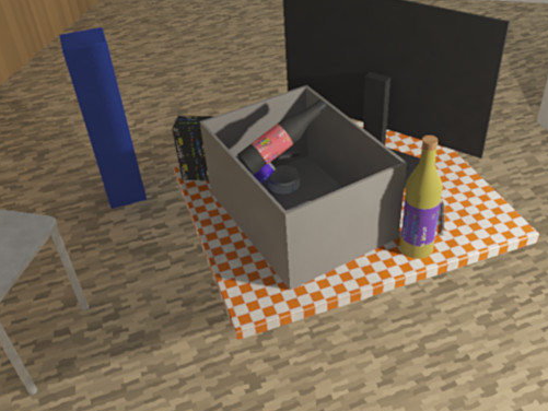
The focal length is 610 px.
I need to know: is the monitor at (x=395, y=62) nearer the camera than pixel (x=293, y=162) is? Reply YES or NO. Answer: YES
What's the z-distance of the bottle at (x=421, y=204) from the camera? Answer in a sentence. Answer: The camera is 1.27 metres from the bottle at (x=421, y=204).
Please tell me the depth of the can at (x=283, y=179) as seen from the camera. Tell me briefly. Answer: Looks like 1.56 metres.
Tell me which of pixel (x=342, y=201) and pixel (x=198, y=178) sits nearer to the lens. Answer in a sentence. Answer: Pixel (x=342, y=201) is closer to the camera.
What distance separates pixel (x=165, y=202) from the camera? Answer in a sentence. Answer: I'd say 2.89 metres.
